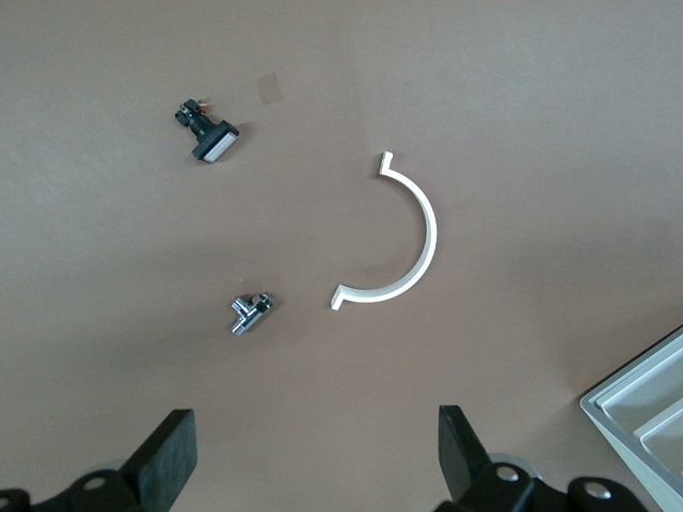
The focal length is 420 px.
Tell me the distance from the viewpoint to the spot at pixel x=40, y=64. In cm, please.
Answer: 44.7
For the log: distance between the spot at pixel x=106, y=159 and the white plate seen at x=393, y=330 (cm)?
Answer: not visible
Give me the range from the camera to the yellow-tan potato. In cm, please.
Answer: yellow-tan potato not visible
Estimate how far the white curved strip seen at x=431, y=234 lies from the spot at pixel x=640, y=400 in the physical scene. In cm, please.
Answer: 33.8
